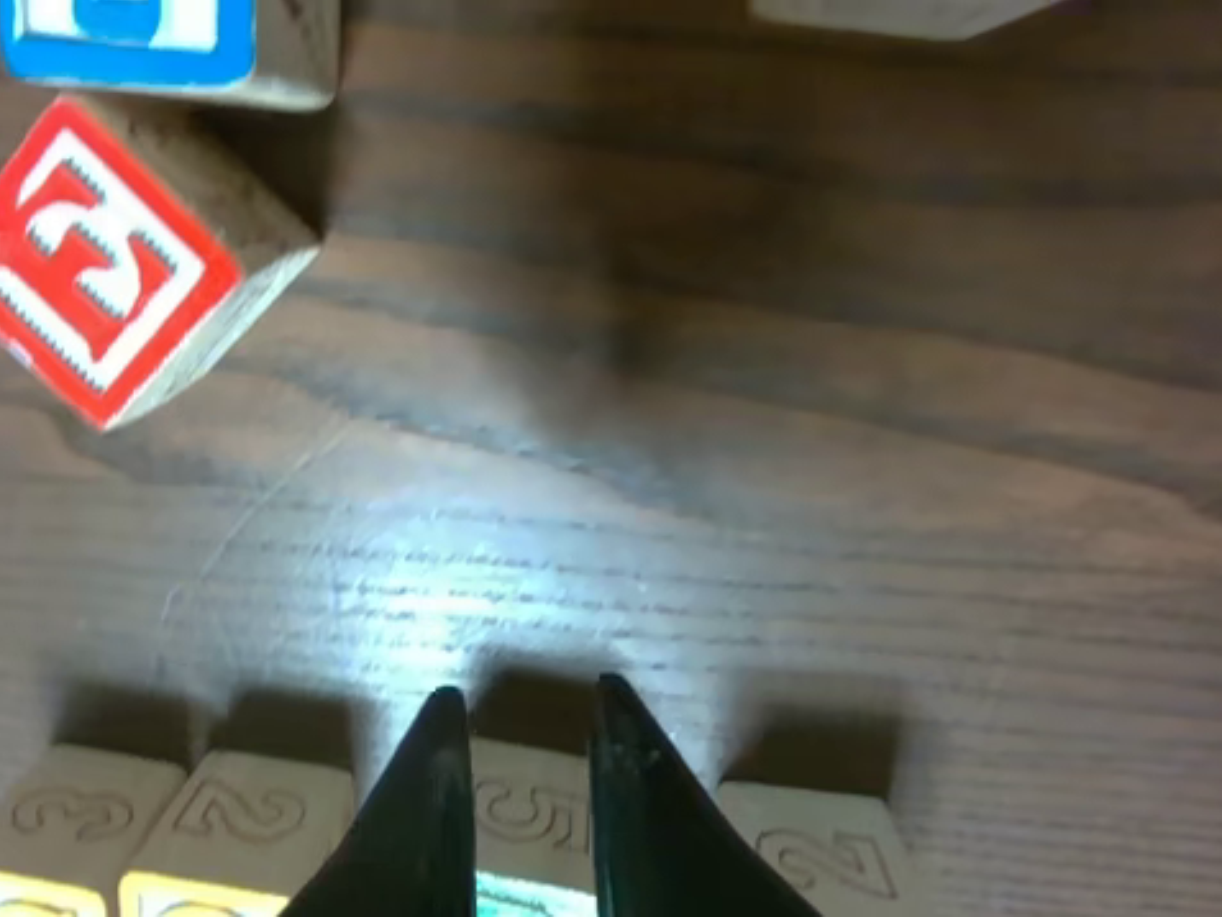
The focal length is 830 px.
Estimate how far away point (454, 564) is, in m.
0.139
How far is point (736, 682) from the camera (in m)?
0.140
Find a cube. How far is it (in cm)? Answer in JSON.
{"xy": [126, 252], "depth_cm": 9.8}
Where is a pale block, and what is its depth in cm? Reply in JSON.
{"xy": [47, 851], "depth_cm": 13.7}
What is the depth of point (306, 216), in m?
0.125
